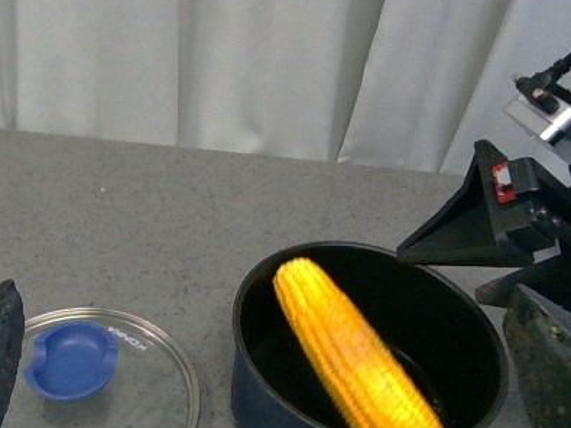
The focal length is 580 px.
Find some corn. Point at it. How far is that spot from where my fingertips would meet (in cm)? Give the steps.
Where the fingertips would meet: pixel (264, 302), depth ~ 10.2 cm
Corn: pixel (369, 386), depth ~ 34.5 cm
Forward = object depth - fingertip depth = 34.5 - 10.2 = 24.3 cm
Right of the fingertips ~ 8.8 cm
Down from the fingertips ~ 9.5 cm
Straight-line distance = sqrt(forward**2 + right**2 + down**2) = sqrt(24.3**2 + 8.8**2 + 9.5**2) = 27.5 cm
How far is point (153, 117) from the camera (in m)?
0.691
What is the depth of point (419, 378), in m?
0.424
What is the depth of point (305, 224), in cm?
59.6
